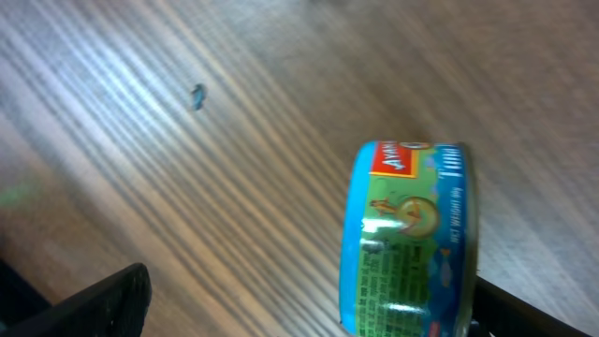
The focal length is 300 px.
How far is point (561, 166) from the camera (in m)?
0.133
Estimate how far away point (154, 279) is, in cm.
19.2
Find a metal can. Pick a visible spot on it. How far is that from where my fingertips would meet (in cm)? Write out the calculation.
Where the fingertips would meet: at (296, 279), depth ≈ 9.5 cm
Metal can: at (410, 230), depth ≈ 7.4 cm
Ahead = object depth - fingertip depth = 7.4 - 9.5 = -2.1 cm
Right of the fingertips ≈ 2.8 cm
Down from the fingertips ≈ -1.9 cm
Distance = √(ahead² + right² + down²) = √((-2.1)² + 2.8² + (-1.9)²) = 4.0 cm
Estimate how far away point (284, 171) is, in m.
0.156
